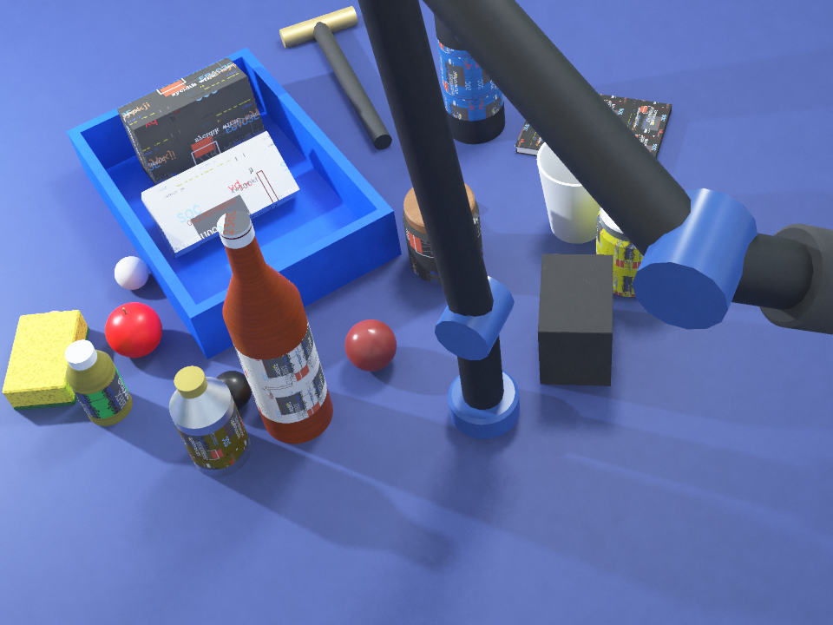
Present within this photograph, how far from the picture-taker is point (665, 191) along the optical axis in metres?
0.664

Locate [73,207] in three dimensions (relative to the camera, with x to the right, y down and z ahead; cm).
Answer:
(-44.3, -13.6, 148.4)

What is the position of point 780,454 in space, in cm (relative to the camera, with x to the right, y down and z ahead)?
(36.3, 14.1, 114.7)

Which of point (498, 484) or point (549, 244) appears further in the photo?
point (549, 244)

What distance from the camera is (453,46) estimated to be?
1360 mm

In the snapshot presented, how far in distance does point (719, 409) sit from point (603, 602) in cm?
24.9

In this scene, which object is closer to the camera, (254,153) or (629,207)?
(629,207)

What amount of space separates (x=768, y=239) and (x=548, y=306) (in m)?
0.506

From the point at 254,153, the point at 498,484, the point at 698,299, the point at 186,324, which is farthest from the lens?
the point at 254,153

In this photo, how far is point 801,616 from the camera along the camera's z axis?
1041 millimetres

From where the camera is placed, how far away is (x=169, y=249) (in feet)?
4.587

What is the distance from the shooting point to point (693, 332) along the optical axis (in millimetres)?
1253

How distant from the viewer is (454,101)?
143.1cm

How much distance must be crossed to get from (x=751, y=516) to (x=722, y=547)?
1.79 inches

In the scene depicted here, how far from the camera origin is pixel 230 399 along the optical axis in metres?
1.148

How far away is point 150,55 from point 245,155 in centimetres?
36.6

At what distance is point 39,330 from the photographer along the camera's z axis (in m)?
1.309
